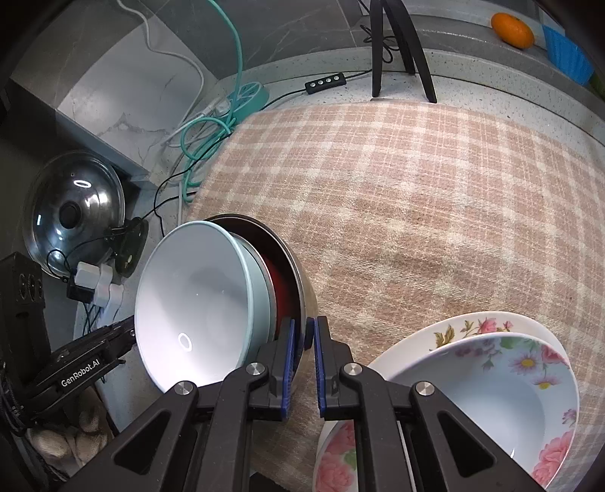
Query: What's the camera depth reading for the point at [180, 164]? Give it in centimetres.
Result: 41.8 cm
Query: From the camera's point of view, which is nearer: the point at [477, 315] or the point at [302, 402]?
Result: the point at [477, 315]
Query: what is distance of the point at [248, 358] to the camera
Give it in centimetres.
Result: 10.0 cm
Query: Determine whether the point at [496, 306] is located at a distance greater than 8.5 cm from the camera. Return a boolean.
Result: true
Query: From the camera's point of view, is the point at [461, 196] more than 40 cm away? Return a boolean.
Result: false
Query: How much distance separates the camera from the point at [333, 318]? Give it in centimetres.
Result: 17.6 cm
